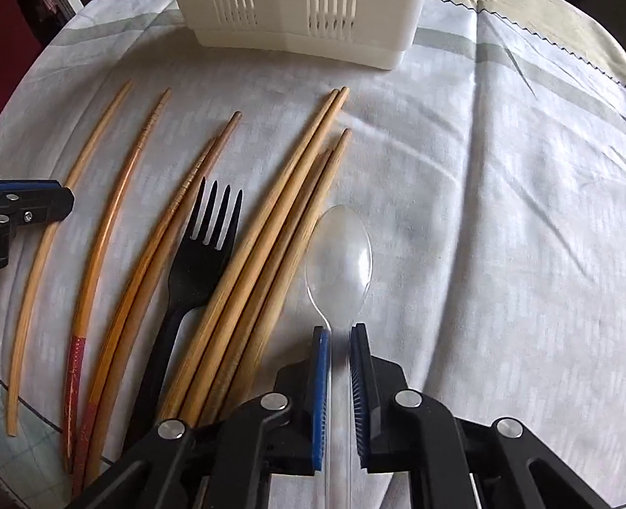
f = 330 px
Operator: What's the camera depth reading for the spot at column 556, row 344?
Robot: 122 millimetres
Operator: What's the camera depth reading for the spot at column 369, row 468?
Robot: 66 millimetres
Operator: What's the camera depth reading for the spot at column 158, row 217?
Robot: 146 millimetres
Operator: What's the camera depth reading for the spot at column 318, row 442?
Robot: 69 millimetres
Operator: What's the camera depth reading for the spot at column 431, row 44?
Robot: 168 millimetres
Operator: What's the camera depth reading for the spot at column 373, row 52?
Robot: 151 millimetres
